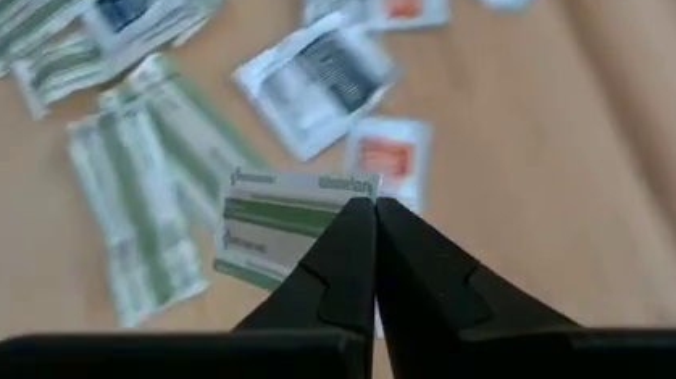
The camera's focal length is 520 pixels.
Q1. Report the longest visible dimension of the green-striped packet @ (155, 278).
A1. Roughly 8.5 centimeters.

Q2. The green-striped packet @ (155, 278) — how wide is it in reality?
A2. Roughly 3.2 centimeters.

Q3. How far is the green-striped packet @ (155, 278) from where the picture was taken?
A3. Roughly 19.7 centimeters.

